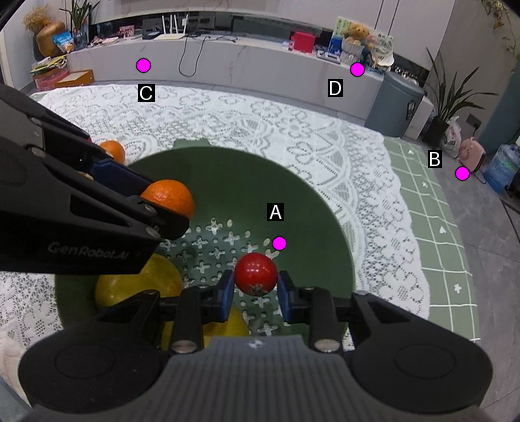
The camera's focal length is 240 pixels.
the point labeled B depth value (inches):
50
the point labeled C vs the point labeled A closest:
point labeled A
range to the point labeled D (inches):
46
